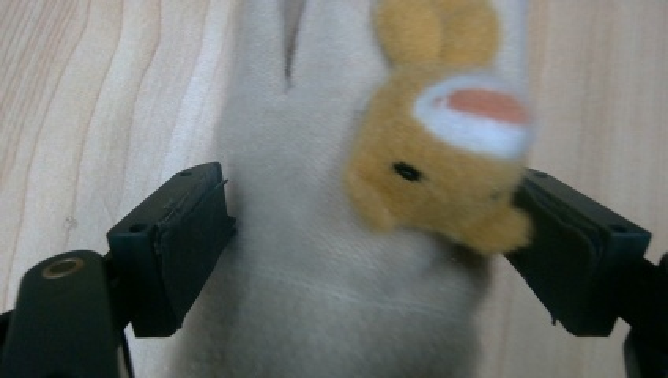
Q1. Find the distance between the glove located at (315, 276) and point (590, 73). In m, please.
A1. Around 0.137 meters.

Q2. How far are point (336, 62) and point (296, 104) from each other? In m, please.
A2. Around 0.016 meters.

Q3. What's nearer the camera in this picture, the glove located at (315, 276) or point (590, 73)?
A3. It's the glove located at (315, 276).

